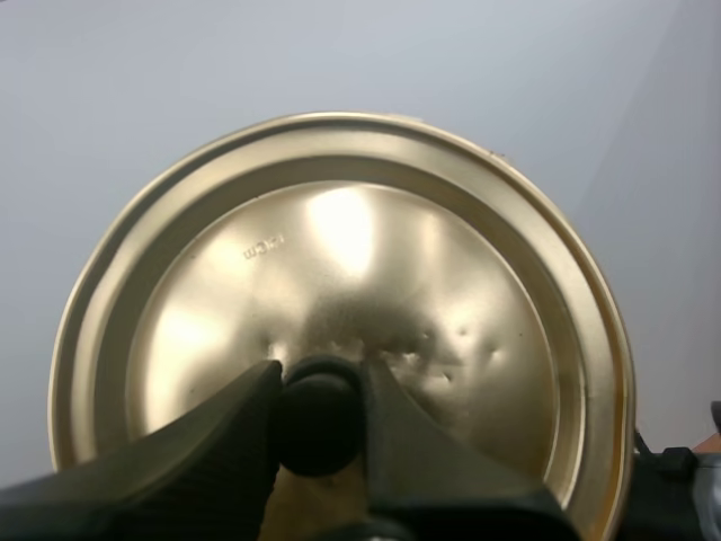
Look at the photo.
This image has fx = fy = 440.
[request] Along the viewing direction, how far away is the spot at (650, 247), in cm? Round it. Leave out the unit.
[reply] 56
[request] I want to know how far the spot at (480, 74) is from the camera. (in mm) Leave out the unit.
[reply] 472
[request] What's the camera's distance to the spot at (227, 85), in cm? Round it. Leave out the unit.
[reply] 42
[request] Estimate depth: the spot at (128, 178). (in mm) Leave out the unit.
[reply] 405
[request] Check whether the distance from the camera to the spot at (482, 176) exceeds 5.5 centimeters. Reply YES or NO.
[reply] YES.
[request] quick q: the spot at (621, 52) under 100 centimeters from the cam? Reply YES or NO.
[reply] YES.
